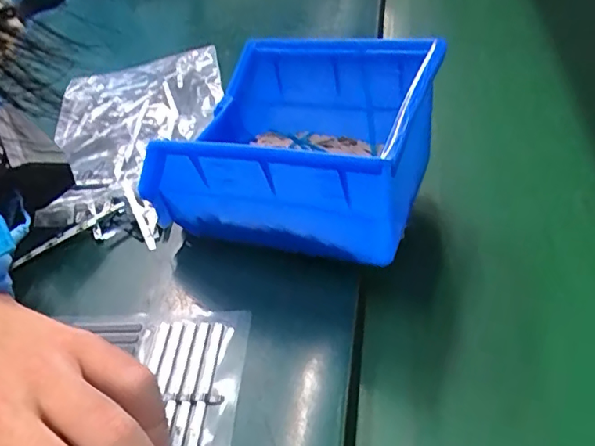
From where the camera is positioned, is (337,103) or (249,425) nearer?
(249,425)

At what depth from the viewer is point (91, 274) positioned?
301mm

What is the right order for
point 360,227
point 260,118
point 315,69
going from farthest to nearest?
point 260,118
point 315,69
point 360,227

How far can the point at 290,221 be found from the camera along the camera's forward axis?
26.7cm

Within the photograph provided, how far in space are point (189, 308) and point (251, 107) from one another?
0.138 meters

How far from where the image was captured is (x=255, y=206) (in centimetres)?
26.8

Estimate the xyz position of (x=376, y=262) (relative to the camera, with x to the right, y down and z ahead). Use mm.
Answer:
(39, 19, 266)

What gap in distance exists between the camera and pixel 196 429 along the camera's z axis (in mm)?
222

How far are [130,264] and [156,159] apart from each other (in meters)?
0.074

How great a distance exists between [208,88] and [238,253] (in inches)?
6.87

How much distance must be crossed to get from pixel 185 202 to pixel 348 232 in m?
0.091

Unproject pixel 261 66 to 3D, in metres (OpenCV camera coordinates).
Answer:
(-0.021, -0.095, 0.325)

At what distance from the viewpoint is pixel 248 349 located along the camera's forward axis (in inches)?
9.73

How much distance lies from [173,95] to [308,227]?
0.210m

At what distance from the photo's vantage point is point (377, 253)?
261mm

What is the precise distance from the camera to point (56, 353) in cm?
20.6

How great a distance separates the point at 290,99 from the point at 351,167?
4.77 inches

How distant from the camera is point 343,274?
27.4 centimetres

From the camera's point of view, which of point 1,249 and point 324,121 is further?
point 324,121

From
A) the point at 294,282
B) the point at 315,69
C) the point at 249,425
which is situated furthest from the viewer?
the point at 315,69

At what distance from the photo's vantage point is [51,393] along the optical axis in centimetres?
18.7

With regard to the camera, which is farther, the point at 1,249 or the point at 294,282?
the point at 294,282

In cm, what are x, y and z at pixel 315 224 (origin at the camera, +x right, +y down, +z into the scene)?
(0.9, 0.1, 26.1)
